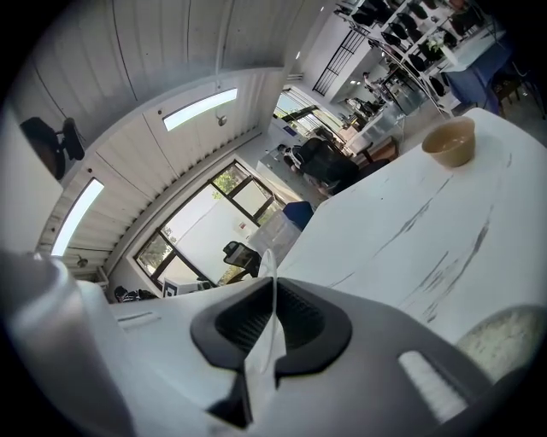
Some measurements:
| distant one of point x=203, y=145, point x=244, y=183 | point x=244, y=183 |
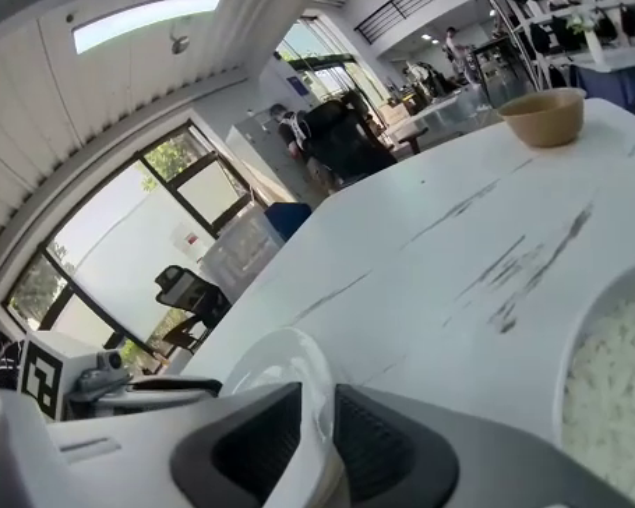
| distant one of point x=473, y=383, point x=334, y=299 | point x=334, y=299 |
